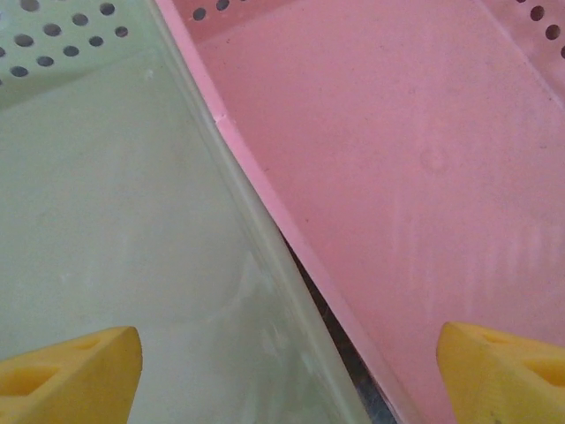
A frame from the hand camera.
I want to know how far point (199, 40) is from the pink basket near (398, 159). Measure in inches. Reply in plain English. Measured in 3D, the distance from point (199, 40) to the pink basket near (398, 159) is 6 in.
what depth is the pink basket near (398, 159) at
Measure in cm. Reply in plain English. From the viewpoint of this photo, the pink basket near (398, 159) is 20 cm away.
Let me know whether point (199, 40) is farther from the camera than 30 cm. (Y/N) N
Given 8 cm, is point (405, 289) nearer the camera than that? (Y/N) N
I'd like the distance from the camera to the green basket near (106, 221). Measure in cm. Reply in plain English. The green basket near (106, 221) appears at a camera distance of 19 cm.
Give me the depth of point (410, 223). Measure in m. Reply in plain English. The camera is separated from point (410, 223) by 0.19 m.
